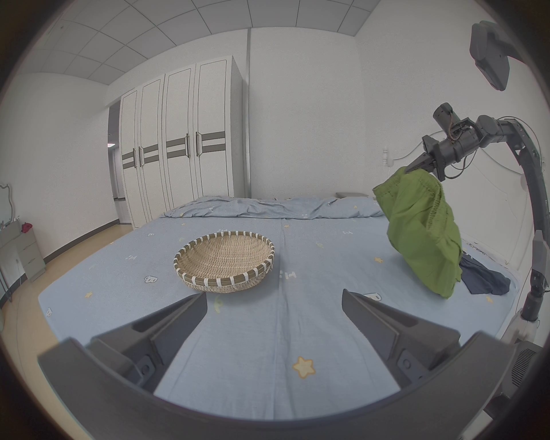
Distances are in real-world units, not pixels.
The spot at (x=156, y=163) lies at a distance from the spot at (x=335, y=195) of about 2.20 metres.
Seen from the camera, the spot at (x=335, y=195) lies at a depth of 1.90 metres.
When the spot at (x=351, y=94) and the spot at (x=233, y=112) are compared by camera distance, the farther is the spot at (x=351, y=94).
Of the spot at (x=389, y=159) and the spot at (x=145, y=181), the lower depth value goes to the spot at (x=389, y=159).
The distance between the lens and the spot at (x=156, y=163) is 1.31 metres.
